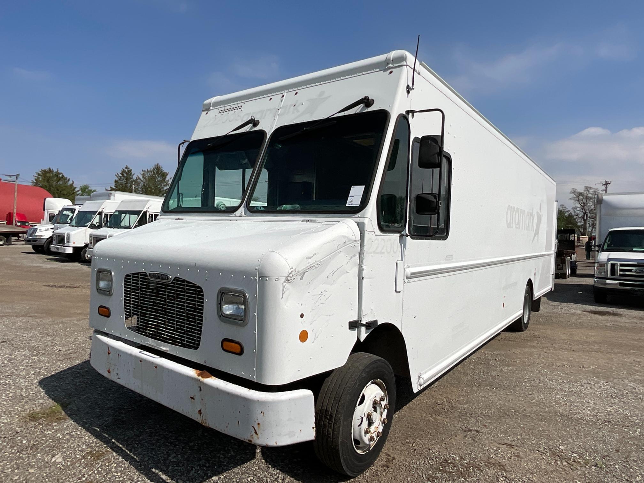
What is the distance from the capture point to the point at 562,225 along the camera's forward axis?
67188 mm

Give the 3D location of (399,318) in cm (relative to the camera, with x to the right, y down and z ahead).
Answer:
(61, 61, 362)

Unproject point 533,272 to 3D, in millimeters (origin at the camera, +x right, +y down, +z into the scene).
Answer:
(3825, 551, 8242)

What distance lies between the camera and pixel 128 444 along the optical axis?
359 centimetres

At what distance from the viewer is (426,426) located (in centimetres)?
411

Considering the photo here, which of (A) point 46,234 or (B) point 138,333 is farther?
(A) point 46,234

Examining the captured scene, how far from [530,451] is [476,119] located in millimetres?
3399

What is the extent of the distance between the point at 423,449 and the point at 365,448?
728mm

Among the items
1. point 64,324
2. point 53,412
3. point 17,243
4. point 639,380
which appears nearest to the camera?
point 53,412

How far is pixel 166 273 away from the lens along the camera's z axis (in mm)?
3178

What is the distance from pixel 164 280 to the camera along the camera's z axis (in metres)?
3.20

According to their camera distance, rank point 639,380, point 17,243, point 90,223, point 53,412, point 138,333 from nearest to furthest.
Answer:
1. point 138,333
2. point 53,412
3. point 639,380
4. point 90,223
5. point 17,243

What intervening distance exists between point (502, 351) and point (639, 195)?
10.7 meters

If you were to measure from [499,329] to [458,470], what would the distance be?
3.13m

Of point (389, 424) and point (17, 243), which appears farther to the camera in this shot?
point (17, 243)

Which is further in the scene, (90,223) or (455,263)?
(90,223)

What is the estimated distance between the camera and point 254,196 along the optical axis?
12.7 feet

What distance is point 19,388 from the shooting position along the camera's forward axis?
4.71 metres

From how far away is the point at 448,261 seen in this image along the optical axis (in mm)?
4410

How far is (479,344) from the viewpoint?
17.5 feet

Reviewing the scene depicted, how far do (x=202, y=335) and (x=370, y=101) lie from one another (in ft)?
6.95

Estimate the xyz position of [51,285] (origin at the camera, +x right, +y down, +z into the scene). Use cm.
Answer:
(-748, 121, 1264)

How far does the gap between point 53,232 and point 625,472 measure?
2254 centimetres
